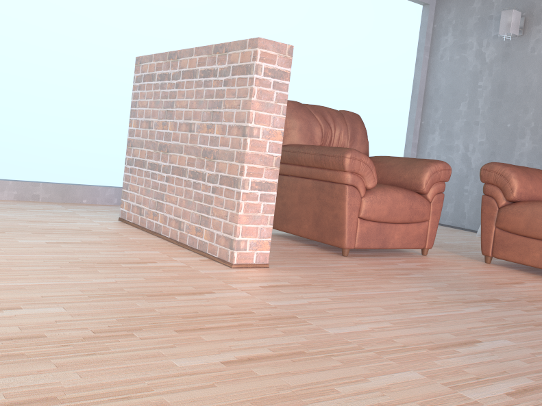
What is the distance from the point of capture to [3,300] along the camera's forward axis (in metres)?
1.87

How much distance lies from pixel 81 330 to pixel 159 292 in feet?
1.73

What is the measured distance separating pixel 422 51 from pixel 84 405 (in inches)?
238

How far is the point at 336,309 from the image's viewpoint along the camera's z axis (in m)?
2.25

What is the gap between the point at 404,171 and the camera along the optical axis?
3.94 meters

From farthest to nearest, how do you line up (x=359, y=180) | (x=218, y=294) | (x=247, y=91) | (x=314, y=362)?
(x=359, y=180) → (x=247, y=91) → (x=218, y=294) → (x=314, y=362)

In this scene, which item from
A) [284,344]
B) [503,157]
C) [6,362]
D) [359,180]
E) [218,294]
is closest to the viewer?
[6,362]

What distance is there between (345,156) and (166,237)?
3.59ft

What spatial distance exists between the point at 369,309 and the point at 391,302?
196 millimetres

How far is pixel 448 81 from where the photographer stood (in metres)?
6.36

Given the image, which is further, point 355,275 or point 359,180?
point 359,180

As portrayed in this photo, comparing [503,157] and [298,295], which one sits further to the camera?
[503,157]

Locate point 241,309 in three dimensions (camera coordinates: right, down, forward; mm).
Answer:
(-101, 365, 2101)

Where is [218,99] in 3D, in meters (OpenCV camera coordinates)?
(-0.26, -0.51, 2.97)

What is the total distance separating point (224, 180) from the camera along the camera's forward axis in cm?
290

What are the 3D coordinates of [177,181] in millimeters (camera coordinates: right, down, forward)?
(-510, -116, 3297)

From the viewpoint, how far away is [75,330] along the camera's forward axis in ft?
5.50

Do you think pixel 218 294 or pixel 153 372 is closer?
pixel 153 372

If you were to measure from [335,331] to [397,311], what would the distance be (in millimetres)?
463

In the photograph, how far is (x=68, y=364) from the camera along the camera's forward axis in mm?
1428

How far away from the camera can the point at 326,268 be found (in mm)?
3087

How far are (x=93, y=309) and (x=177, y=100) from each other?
1.71 metres

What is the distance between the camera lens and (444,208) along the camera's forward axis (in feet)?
20.8
